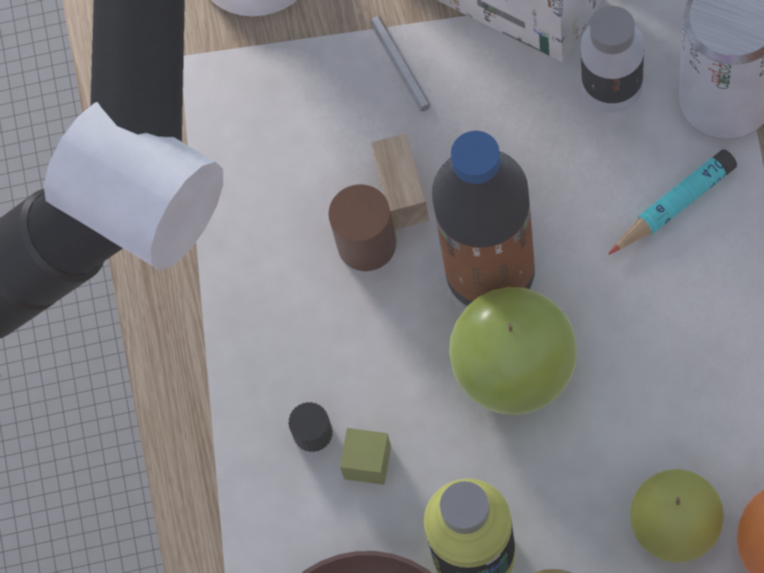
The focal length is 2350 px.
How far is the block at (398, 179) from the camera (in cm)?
161.9
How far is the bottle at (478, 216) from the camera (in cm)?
150.0
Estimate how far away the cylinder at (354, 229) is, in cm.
156.7
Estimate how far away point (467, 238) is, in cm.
148.4
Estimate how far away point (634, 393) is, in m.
1.57
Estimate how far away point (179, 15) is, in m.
1.34
